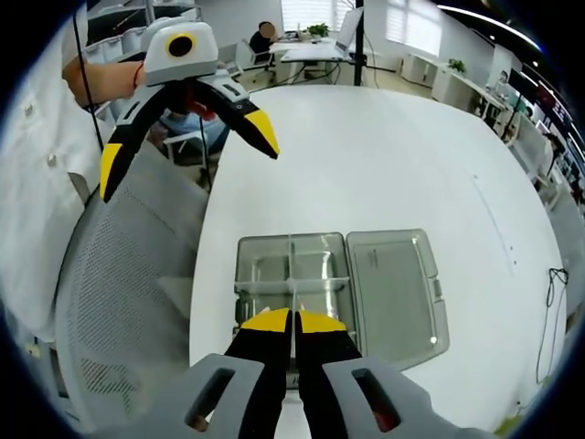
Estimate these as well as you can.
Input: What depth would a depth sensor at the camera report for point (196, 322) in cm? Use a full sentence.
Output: The distance from the camera to point (196, 322) comes out to 20.3 cm.
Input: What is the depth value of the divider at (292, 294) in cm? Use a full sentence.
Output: The camera is separated from the divider at (292, 294) by 21.6 cm.
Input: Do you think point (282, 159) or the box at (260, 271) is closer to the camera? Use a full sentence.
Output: Of the box at (260, 271) and point (282, 159), the one nearer the lens is the box at (260, 271).
